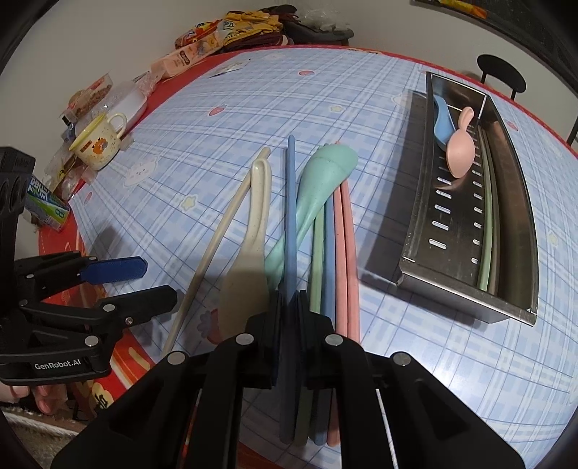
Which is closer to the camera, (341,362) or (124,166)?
(341,362)

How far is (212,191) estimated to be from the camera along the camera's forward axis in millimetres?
189

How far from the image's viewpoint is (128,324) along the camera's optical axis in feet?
0.296

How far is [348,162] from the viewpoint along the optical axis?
6.03 inches

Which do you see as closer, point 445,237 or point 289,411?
point 289,411

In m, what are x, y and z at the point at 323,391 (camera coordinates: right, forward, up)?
(0.020, 0.099, -0.082)

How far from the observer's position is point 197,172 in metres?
0.207

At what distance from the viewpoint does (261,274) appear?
0.133 metres

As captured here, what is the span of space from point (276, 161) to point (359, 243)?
0.346ft

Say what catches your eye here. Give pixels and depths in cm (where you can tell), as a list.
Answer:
- mint spoon [317, 191]: 14.7 cm
- blue spoon [442, 122]: 16.2 cm
- green chopstick [486, 223]
- dark blue chopstick [289, 202]: 15.6 cm
- black chair [500, 75]
- pink spoon [460, 152]: 13.2 cm

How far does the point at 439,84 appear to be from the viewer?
0.182m

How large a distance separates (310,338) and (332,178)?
105mm

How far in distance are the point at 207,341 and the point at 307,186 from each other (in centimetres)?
12.5

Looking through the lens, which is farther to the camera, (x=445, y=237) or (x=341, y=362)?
(x=445, y=237)

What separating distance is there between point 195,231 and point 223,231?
2.8cm

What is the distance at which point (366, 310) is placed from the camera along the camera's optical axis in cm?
11.9

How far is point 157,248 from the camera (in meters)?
0.173

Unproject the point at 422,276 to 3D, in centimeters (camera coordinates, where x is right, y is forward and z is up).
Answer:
(5.9, 8.4, -1.6)
